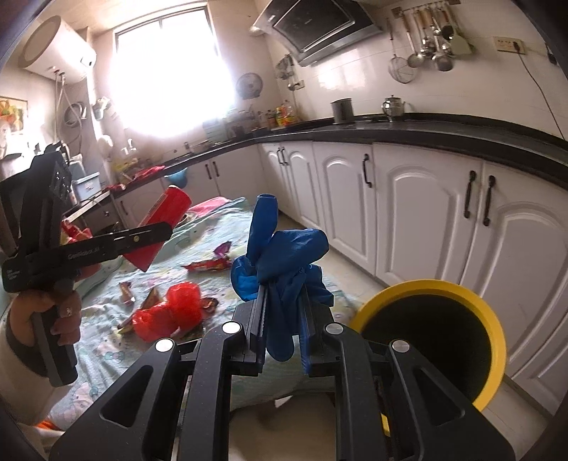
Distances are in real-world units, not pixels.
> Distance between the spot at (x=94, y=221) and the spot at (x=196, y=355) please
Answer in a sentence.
The straight-line distance between the spot at (x=94, y=221) and the spot at (x=196, y=355) is 1.90 metres.
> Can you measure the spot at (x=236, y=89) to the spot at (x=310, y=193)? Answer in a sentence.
The distance of the spot at (x=236, y=89) from the spot at (x=310, y=193) is about 1.57 metres.
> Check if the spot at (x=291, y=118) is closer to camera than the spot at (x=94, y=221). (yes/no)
no
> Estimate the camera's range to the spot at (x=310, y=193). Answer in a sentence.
Along the camera's viewing axis, the spot at (x=310, y=193) is 1.23 metres out.
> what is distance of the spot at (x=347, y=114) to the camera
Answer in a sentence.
Along the camera's viewing axis, the spot at (x=347, y=114) is 1.11 metres out.
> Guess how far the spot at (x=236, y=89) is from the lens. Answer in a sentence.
The camera depth at the spot at (x=236, y=89) is 1.89 metres.
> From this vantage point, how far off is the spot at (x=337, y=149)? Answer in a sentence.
The camera depth at the spot at (x=337, y=149) is 0.84 metres.
